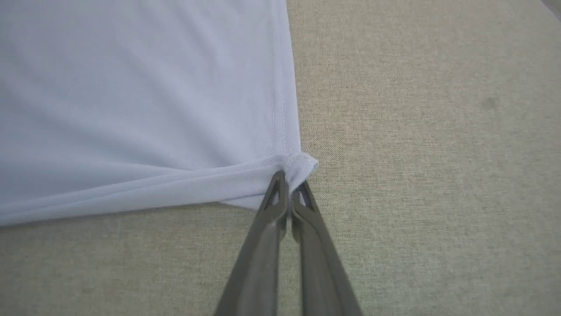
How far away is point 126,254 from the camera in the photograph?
11.3 cm

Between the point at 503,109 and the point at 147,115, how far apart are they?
25.2cm

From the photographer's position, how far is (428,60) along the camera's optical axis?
0.537ft

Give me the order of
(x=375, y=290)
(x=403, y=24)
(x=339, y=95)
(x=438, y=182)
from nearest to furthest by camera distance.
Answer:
(x=375, y=290)
(x=438, y=182)
(x=339, y=95)
(x=403, y=24)

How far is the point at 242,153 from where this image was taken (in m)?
0.131

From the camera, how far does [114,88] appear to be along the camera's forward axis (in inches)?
6.03

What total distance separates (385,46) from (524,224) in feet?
0.481

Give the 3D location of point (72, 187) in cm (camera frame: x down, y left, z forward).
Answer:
(1.8, 12.6, 12.6)

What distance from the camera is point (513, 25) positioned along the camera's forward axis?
0.188 m

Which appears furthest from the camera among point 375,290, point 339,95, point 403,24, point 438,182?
point 403,24

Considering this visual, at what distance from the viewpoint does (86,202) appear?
0.122 metres

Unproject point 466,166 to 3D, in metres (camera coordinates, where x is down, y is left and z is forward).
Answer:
(0.006, -0.116, 0.133)

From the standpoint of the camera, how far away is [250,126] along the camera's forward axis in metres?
0.140

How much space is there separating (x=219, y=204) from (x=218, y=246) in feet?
0.075

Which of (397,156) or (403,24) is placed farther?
(403,24)

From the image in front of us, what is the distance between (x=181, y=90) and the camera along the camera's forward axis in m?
0.152

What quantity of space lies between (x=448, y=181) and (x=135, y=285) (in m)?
0.183

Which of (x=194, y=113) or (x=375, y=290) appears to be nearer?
(x=375, y=290)

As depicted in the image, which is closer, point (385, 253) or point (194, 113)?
point (385, 253)

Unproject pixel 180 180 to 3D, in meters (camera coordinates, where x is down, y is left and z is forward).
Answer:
(0.013, 0.057, 0.123)

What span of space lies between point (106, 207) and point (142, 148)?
3.9cm

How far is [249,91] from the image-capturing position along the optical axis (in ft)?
0.495

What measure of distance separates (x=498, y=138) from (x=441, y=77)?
0.056 metres
